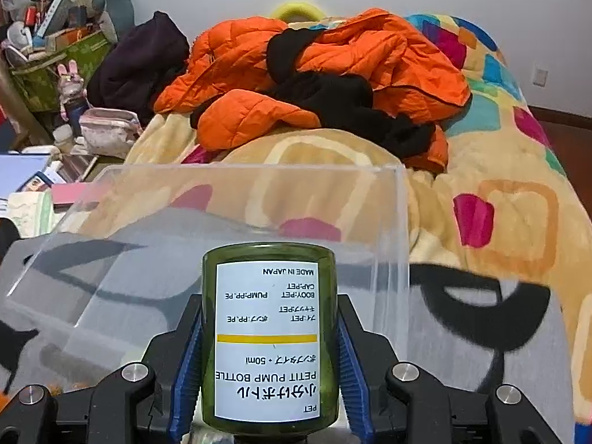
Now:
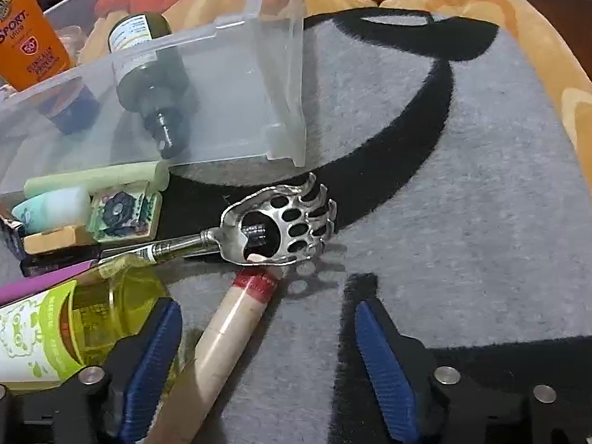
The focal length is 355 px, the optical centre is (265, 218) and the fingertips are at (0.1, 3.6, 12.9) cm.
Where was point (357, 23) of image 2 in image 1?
[441, 297]
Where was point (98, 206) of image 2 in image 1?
[203, 440]
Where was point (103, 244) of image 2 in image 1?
out of view
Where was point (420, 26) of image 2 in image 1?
[491, 306]
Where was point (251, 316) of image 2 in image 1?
out of view
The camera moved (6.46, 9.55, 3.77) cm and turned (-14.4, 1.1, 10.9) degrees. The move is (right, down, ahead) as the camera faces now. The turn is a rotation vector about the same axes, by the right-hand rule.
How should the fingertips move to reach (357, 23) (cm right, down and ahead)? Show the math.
Match in image 1: (441, 297)
Lens distortion: too large to triangulate
Estimated depth: about 19.1 cm
Right of the camera: about 5.7 cm
Down from the camera: about -12.1 cm
From the fingertips = (right, down, depth) - fingertips = (5.7, -12.1, 19.1) - (0.1, 3.6, 12.9) = (5.6, -15.7, 6.2) cm
Between the fingers? no
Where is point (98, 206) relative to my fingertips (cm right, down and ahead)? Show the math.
Match in image 1: (203, 440)
Lens distortion: too large to triangulate
Estimated depth: about 16.5 cm
Right of the camera: about -8.4 cm
Down from the camera: about -0.6 cm
From the fingertips = (right, down, depth) - fingertips = (-8.4, -0.6, 16.5) - (0.1, 3.6, 12.9) = (-8.5, -4.2, 3.6) cm
Between the fingers? no
